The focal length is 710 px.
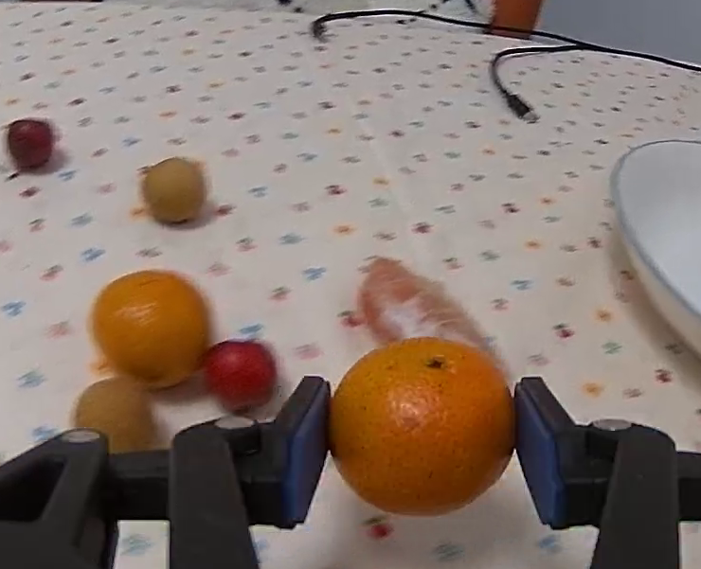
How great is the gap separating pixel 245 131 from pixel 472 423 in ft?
0.83

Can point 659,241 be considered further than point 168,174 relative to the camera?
Yes

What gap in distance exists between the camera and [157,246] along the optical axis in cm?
27.3

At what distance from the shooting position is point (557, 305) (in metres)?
0.29

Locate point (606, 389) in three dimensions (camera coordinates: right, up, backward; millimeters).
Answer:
(96, -41, -253)

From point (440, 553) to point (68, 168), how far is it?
0.23m

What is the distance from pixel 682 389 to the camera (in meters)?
0.26

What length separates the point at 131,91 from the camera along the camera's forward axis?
365 millimetres

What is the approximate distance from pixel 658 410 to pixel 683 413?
1.1 cm

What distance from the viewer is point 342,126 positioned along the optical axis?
1.224ft

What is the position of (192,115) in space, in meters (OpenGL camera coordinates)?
(-0.083, 0.086, -0.355)

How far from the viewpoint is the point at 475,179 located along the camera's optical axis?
35.4cm

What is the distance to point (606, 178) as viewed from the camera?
15.01 inches

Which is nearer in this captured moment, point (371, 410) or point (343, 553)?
point (371, 410)

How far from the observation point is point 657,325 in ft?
0.94

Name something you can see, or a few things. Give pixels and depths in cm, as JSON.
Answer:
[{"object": "orange", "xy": [422, 425], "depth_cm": 13.5}]

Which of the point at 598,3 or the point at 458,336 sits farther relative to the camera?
the point at 598,3

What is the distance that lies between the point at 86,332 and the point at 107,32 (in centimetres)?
26.7
